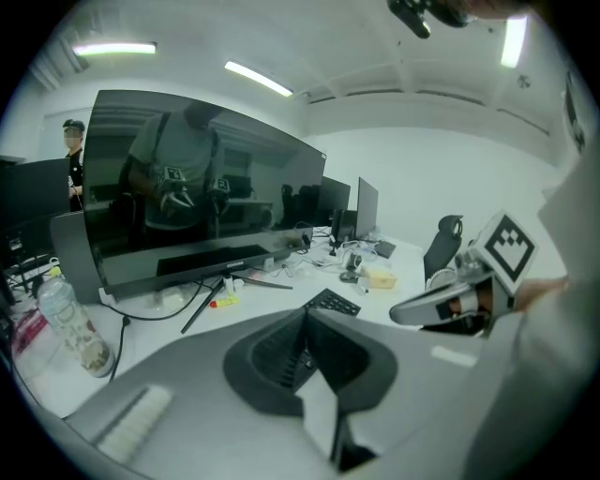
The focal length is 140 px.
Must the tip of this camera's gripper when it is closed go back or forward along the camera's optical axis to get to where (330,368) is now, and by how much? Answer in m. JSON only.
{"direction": "back", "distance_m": 0.038}

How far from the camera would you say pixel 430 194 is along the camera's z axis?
163.0 centimetres

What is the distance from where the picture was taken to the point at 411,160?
1.75m

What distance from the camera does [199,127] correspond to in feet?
0.60

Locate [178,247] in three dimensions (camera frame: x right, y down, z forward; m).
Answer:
(-0.252, 0.017, 0.230)

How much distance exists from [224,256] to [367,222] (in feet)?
3.31

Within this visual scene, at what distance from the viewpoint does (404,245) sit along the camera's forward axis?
1279mm

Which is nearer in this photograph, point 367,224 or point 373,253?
point 373,253

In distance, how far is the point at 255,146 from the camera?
281mm

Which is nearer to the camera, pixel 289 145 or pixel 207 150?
pixel 207 150

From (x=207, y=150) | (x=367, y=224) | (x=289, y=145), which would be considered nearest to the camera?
(x=207, y=150)

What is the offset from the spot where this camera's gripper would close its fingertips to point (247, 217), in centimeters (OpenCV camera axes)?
(-14.5, -10.7, 22.2)

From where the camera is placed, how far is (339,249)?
691 mm

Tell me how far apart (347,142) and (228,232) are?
9.902ft

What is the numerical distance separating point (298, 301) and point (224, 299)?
210 mm

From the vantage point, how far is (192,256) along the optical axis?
25.6 centimetres

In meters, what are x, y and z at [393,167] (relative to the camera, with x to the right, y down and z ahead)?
(1.472, -1.193, 1.949)

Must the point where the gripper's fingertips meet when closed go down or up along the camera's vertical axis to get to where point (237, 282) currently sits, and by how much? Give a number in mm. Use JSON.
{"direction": "down", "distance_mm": 77}

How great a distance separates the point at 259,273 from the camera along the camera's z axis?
1.625ft

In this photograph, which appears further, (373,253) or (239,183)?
(373,253)

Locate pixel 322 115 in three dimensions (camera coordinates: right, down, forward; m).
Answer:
(0.430, -2.930, 2.688)

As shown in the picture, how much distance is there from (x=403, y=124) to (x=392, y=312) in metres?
3.07

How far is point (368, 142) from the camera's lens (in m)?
2.15

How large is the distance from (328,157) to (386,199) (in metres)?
1.50

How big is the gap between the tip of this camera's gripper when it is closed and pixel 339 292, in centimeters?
40.3

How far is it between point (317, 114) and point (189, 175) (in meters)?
3.92

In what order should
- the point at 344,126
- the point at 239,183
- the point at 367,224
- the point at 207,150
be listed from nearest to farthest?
the point at 207,150, the point at 239,183, the point at 367,224, the point at 344,126
